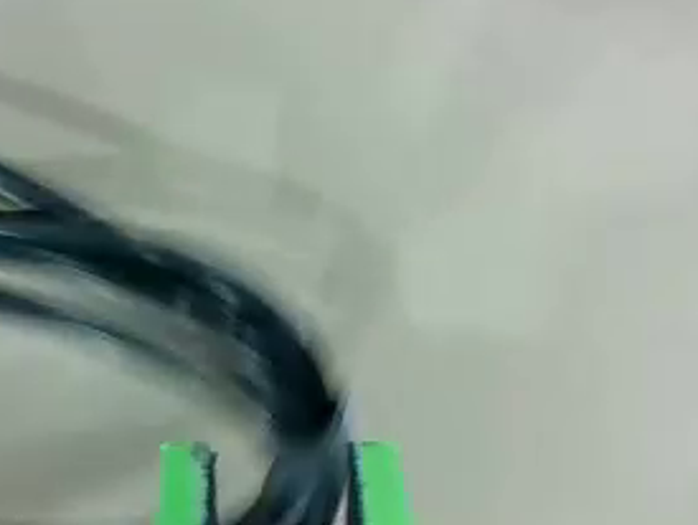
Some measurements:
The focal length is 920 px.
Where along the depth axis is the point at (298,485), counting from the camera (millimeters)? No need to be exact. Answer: 197 mm
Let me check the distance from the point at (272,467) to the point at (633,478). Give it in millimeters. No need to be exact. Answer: 94 mm
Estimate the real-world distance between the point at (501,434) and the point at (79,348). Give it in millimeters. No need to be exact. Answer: 100 mm
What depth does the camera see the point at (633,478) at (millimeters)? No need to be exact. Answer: 223 mm
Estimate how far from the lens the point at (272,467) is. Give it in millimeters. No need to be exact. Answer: 200 mm
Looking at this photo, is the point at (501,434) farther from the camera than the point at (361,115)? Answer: yes
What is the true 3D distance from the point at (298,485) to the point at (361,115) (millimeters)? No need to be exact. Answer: 81 mm
